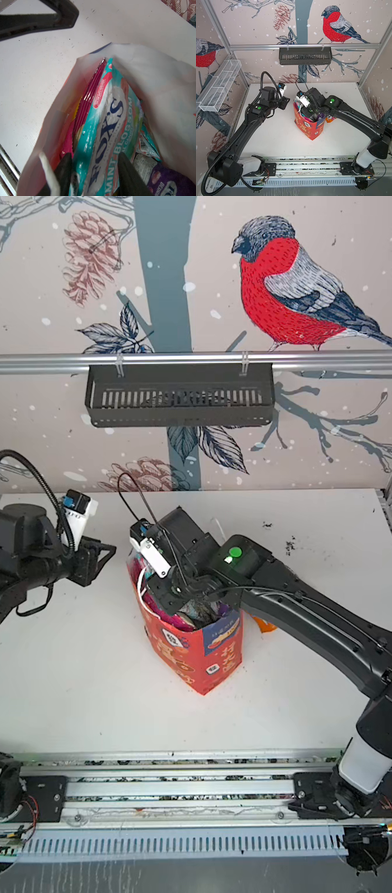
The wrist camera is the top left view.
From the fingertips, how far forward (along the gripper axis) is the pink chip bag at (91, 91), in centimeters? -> 4.0
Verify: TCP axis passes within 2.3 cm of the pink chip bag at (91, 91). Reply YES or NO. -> NO
